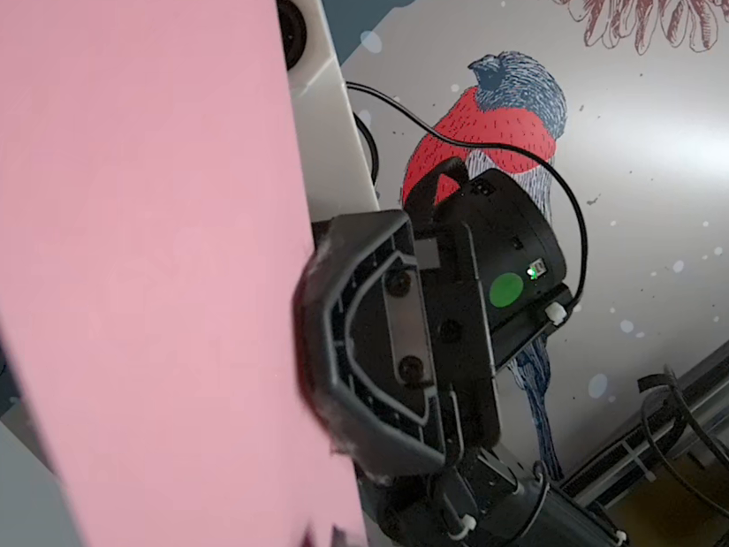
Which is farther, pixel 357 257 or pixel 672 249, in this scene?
pixel 672 249

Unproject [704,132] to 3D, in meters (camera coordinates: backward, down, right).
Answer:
(-0.672, -0.140, 0.348)

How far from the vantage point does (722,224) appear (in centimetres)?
69.9

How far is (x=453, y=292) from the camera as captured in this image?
18.4cm

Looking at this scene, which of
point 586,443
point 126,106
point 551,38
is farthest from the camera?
point 586,443

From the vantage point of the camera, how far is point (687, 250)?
0.70 meters

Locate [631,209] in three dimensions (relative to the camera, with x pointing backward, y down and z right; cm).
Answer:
(-68.4, -6.7, 27.9)

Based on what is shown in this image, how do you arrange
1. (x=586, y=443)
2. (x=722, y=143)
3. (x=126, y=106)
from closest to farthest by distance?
(x=126, y=106), (x=722, y=143), (x=586, y=443)

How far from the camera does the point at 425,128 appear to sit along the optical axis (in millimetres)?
618

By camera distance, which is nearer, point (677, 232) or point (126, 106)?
point (126, 106)

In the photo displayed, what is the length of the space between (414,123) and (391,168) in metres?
0.05

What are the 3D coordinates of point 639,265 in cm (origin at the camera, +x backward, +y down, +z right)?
(-70.1, -1.1, 29.3)

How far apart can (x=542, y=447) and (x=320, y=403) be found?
68.7 cm

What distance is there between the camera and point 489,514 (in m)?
0.29

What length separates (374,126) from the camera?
24.83 inches

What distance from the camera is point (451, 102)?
2.079ft

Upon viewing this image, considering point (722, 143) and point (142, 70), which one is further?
point (722, 143)

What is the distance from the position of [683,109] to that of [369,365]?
638 millimetres

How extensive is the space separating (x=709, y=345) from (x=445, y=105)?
393 mm

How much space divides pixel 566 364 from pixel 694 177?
0.23 meters

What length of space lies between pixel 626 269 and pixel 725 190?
12.5 cm

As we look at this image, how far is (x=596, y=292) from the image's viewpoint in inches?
27.69

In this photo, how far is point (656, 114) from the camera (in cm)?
66.1
